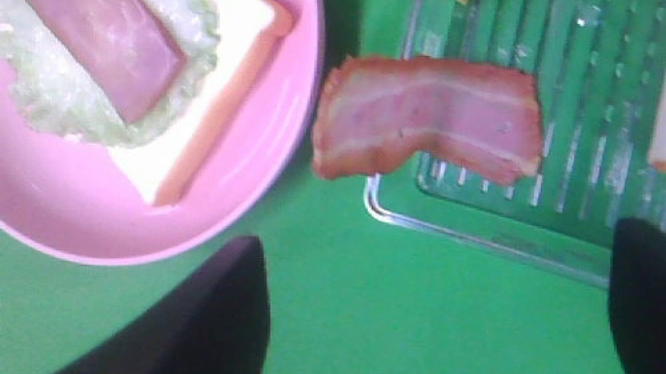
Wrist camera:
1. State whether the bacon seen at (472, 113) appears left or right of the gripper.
right
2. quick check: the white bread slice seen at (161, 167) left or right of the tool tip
left
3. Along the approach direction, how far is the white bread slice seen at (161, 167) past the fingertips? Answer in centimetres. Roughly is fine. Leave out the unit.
18
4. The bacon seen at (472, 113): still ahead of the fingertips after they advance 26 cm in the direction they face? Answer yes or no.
no
